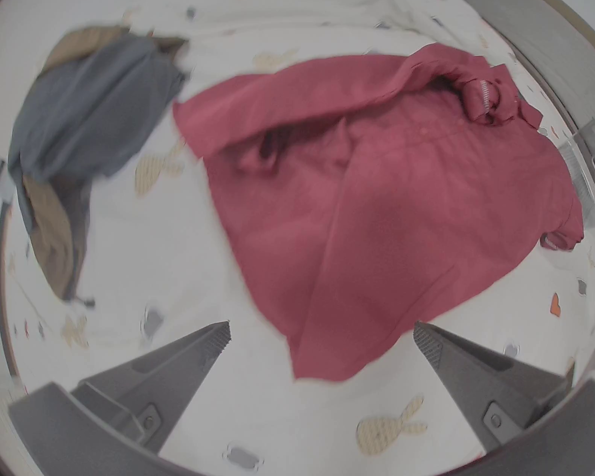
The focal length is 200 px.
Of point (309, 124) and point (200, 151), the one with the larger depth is point (309, 124).
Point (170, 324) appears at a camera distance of 17.5 cm.
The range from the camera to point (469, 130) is 20.4 cm.
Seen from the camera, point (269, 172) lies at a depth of 19.1 cm.
